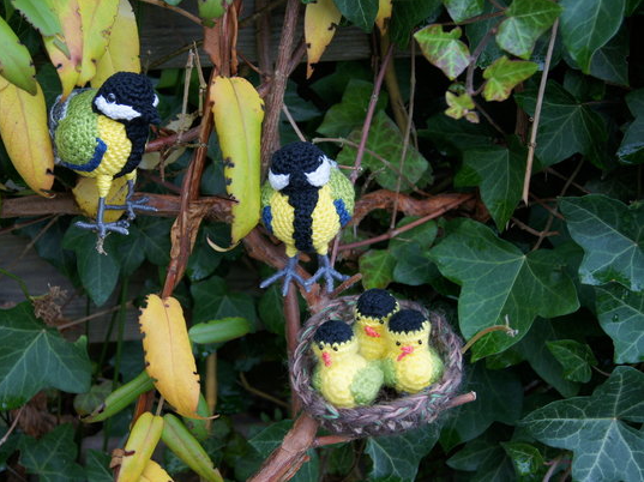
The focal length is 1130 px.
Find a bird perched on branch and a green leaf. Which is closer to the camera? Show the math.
Bird perched on branch: at (106, 139), depth ≈ 57.5 cm
Green leaf: at (500, 284), depth ≈ 68.1 cm
Compare the depths: 57.5 < 68.1
Closer to the camera: bird perched on branch
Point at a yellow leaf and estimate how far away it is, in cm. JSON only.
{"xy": [239, 148], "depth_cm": 59.5}
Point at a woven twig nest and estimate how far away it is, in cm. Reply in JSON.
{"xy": [387, 399], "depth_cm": 62.7}
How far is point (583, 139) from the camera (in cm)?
69.9
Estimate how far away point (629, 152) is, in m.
0.68
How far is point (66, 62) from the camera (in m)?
0.59
